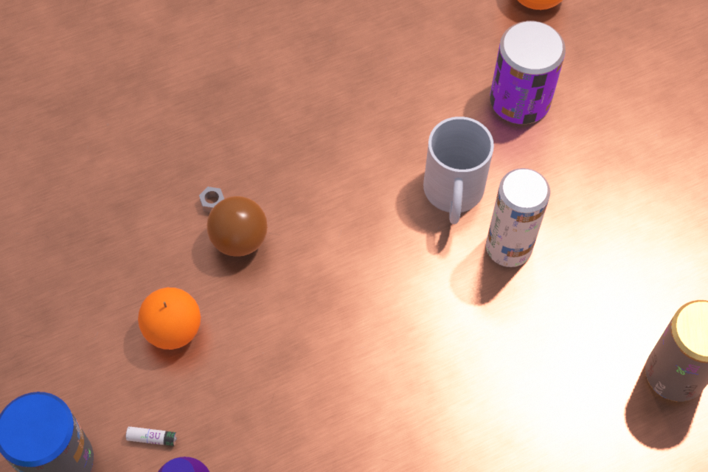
Please report the distance between the lens and pixel (365, 324).
[A] 2.69 meters [B] 1.28 meters
Answer: B
Is the nut located at (209, 194) more remote from the camera than the can located at (43, 436)?
[A] Yes [B] No
Answer: A
Check whether the distance from the camera to the ball located at (237, 226) exceeds 0.7 meters.
[A] No [B] Yes
Answer: B
